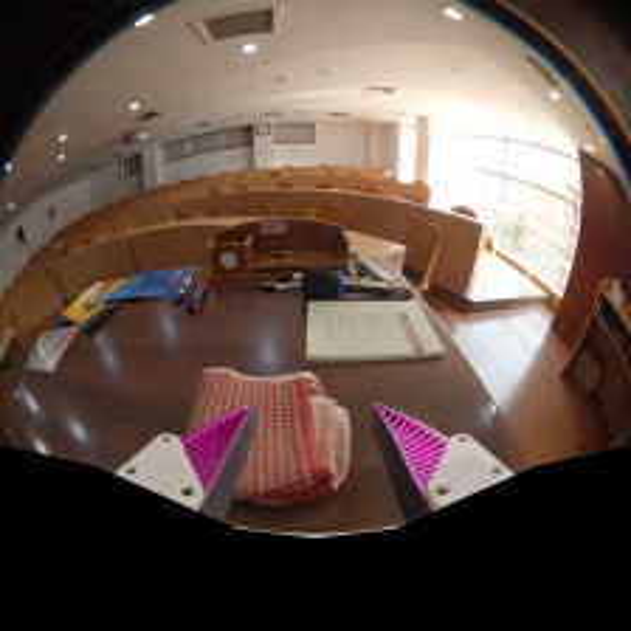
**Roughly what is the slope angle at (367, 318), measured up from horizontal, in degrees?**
Roughly 1°.

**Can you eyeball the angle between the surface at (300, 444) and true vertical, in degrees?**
Roughly 49°.

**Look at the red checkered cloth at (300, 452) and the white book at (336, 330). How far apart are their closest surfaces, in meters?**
Roughly 0.061 metres.

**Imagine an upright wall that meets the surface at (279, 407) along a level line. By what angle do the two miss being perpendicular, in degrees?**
Roughly 3°.

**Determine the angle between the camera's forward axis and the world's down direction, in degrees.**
Roughly 55°.

